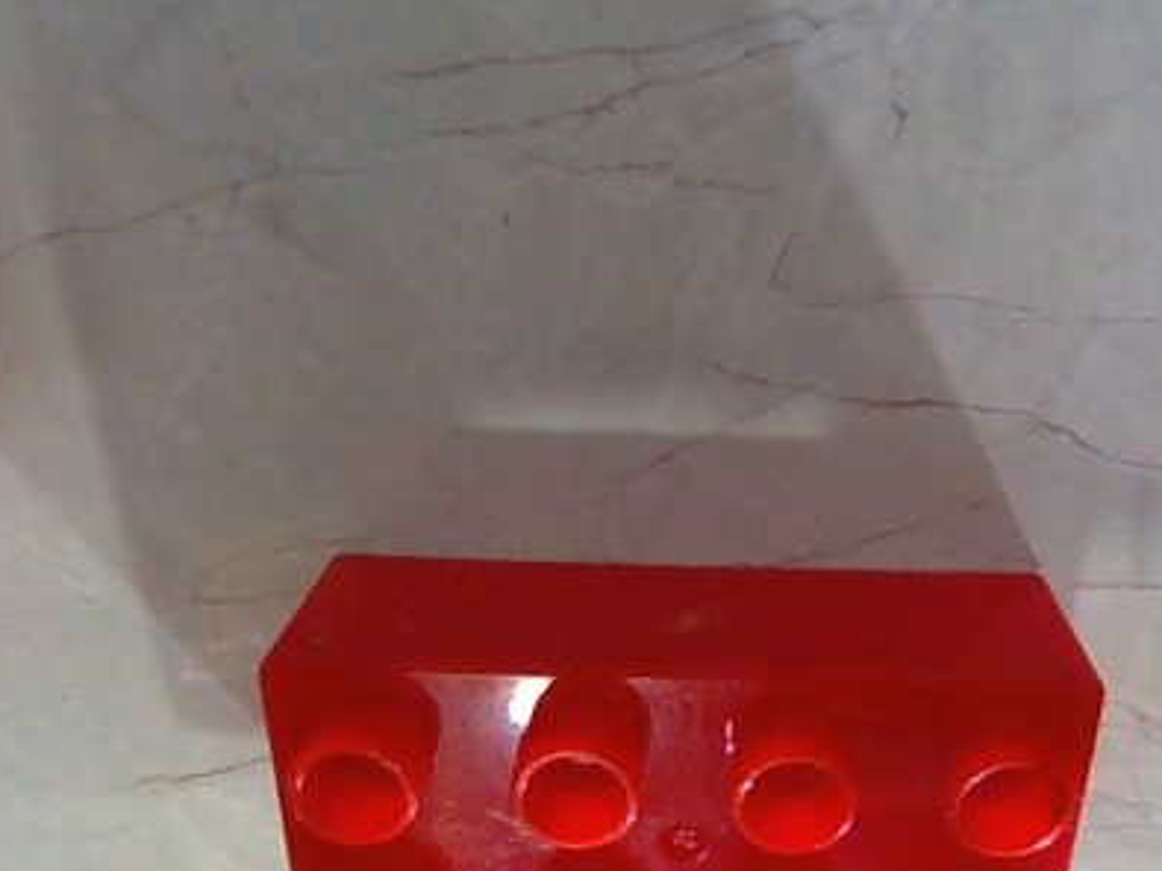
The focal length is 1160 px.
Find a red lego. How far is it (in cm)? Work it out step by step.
Location: (586, 784)
Endpoints: (279, 776), (1082, 788)
Size in pixels = √((1082 - 279)² + (788 - 776)²) = 803 px
Real size ≈ 6.0 cm
Depth = focal length · real size / size in pixels = 1160 · 6.0 / 803 = 8.7 cm
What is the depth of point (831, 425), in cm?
9.7
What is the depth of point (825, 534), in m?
0.101
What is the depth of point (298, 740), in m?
0.086
